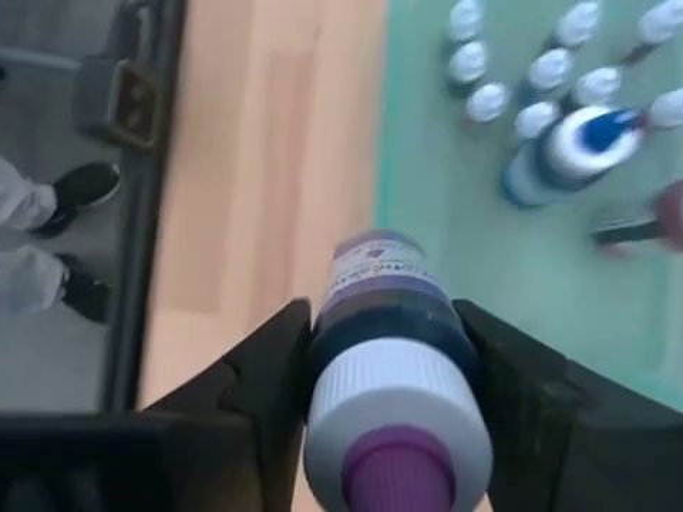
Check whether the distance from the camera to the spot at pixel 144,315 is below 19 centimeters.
no
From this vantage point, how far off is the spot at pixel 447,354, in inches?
Close to 3.2 inches.
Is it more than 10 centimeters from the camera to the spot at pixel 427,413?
no
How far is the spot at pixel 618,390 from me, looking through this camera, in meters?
Looks like 0.065 meters.
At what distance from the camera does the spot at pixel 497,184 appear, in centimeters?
The spot at pixel 497,184 sits about 28.9 centimeters away.
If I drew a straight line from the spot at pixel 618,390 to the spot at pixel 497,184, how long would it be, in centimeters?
Best guess: 24.0 centimeters.
